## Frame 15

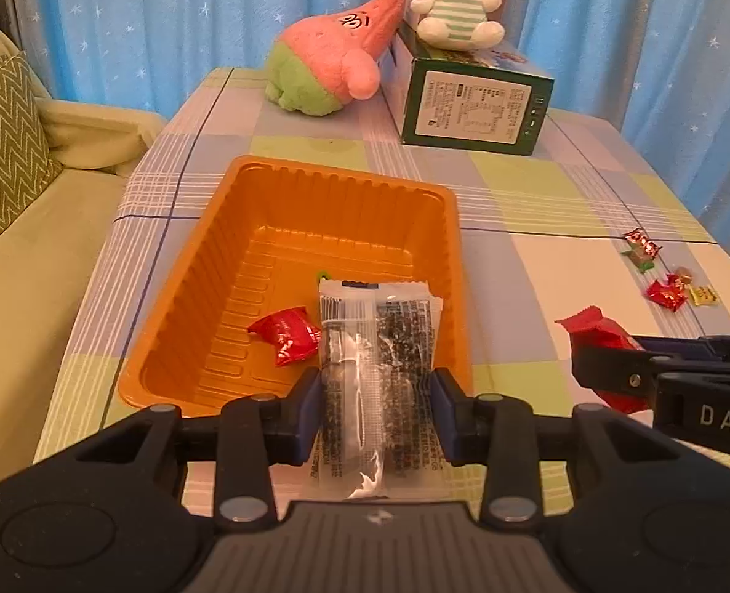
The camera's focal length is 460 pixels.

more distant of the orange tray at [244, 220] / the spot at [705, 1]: spot at [705, 1]
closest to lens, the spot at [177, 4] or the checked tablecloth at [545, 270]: checked tablecloth at [545, 270]
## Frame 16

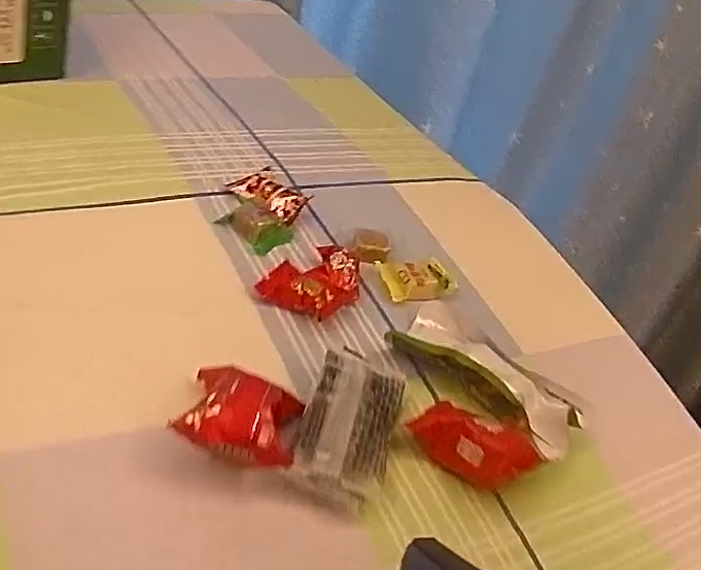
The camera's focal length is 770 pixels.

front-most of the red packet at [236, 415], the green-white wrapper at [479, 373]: red packet
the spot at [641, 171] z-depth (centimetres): 115.3
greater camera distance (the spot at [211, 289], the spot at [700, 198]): spot at [700, 198]
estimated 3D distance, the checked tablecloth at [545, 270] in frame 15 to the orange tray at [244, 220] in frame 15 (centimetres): 31.2
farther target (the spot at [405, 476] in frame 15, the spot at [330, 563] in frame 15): spot at [405, 476] in frame 15
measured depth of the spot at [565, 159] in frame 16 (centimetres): 115.8
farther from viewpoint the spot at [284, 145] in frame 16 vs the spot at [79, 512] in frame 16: spot at [284, 145] in frame 16
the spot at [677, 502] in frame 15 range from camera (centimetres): 5.4
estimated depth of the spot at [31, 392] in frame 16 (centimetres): 31.8
